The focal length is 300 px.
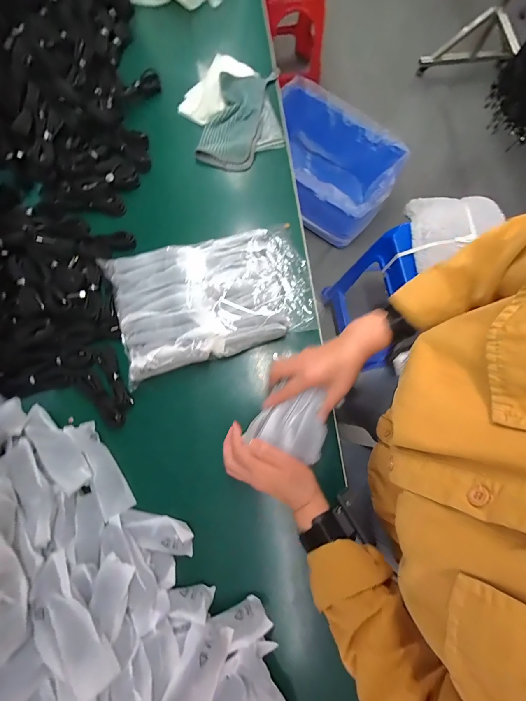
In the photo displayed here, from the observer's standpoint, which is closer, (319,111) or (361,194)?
(319,111)

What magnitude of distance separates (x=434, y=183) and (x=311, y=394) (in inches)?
64.76

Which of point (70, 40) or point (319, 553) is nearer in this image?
point (319, 553)

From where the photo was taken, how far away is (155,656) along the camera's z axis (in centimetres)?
38.1

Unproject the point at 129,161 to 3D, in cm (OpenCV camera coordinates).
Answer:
(-26.4, -37.5, 59.3)

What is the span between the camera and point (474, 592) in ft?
0.569

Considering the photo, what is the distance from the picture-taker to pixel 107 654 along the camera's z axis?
1.133ft

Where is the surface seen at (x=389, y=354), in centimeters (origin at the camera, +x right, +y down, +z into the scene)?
(17.1, 0.5, 40.4)

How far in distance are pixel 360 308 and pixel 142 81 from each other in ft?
3.468

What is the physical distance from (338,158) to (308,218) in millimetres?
380

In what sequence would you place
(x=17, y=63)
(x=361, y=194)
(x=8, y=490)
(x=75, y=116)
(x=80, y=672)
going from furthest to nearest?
(x=361, y=194)
(x=75, y=116)
(x=17, y=63)
(x=8, y=490)
(x=80, y=672)

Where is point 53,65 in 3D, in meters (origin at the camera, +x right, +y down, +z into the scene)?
(-0.376, -0.511, 0.537)

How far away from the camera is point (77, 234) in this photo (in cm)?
55.0

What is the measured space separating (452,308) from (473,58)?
217.2 cm

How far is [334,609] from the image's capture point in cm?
31.9

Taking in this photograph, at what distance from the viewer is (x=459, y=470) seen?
0.204m

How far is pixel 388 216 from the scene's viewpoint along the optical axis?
1.591 metres

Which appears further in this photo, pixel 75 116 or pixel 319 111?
pixel 319 111

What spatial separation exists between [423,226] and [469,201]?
16.4 cm

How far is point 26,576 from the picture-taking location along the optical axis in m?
0.359

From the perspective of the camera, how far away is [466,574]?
7.07 inches

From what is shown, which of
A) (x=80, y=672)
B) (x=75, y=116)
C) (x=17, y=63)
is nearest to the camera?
(x=80, y=672)

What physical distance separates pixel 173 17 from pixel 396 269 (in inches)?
31.01
